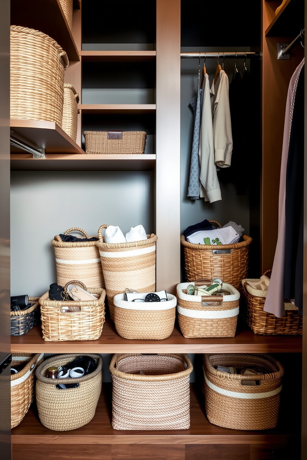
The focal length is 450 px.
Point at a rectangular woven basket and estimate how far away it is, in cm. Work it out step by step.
Pixel: (151, 392)
Edges: (113, 393), (188, 389)
Size in the image = √((188 - 113)² + (393 - 389)²) = 75 px
Real size ≈ 37.4 cm
Distance = focal length · real size / size in the image = 450 · 37.4 / 75 = 224.4 cm
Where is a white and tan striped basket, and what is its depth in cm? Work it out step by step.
Pixel: (127, 266)
Edges: (113, 320), (134, 241)
Size in the image = √((134 - 113)² + (320 - 241)²) = 82 px
Real size ≈ 42.3 cm
Distance = focal length · real size / size in the image = 450 · 42.3 / 82 = 232.1 cm
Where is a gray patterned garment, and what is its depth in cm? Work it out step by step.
Pixel: (195, 146)
Edges: (193, 199), (199, 71)
Size in the image = √((199 - 193)² + (199 - 71)²) = 128 px
Real size ≈ 74.1 cm
Distance = focal length · real size / size in the image = 450 · 74.1 / 128 = 260.5 cm
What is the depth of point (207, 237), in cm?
252.4
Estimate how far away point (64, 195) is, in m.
2.908
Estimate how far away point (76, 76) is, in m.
2.499
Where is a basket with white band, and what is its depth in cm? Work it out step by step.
Pixel: (240, 395)
Edges: (203, 371), (278, 408)
Size in the image = √((278 - 203)² + (408 - 371)²) = 84 px
Real size ≈ 41.2 cm
Distance = focal length · real size / size in the image = 450 · 41.2 / 84 = 220.7 cm
